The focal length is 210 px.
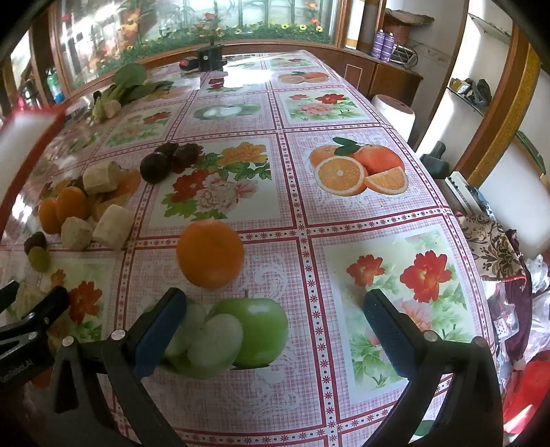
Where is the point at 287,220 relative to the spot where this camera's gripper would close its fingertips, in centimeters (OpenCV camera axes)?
(0.8, -4.2, 1.0)

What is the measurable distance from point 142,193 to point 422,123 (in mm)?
1503

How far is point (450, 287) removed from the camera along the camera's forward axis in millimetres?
101

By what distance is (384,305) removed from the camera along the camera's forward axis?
0.086m

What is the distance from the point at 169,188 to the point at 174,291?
96 millimetres

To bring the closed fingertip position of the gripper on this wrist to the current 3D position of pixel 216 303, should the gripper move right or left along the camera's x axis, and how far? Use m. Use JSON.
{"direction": "left", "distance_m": 0.033}

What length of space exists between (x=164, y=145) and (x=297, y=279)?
0.528ft

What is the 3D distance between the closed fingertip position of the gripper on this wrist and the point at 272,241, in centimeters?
2.9

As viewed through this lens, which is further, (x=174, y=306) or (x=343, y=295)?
(x=343, y=295)

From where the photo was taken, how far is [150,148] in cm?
18.9

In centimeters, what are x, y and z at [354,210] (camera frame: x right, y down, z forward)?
(5.8, -1.4, 14.1)

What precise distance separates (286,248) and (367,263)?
5.1cm

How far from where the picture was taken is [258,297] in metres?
0.112

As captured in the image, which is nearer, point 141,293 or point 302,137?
point 141,293

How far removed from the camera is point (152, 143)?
0.637ft

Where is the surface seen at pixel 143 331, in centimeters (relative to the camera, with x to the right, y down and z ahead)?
(-4.9, 3.9, 6.3)

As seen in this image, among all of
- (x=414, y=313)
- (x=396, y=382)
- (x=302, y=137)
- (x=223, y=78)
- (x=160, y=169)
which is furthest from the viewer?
(x=223, y=78)

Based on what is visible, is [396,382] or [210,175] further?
[210,175]

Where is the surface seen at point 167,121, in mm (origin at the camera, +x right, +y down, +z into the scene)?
(-134, -137, 220)

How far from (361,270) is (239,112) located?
0.220m

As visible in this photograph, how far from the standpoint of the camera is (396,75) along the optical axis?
2.915 feet

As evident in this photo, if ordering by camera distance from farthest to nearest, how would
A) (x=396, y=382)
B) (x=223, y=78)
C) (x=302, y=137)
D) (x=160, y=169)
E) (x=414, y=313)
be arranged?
(x=223, y=78)
(x=302, y=137)
(x=160, y=169)
(x=414, y=313)
(x=396, y=382)

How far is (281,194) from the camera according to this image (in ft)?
0.497

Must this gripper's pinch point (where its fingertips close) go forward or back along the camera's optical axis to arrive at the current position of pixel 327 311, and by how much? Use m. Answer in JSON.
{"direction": "back", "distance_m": 0.023}

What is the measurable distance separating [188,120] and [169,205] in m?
0.137

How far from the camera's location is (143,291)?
0.111m

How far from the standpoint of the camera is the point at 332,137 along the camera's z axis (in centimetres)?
18.9
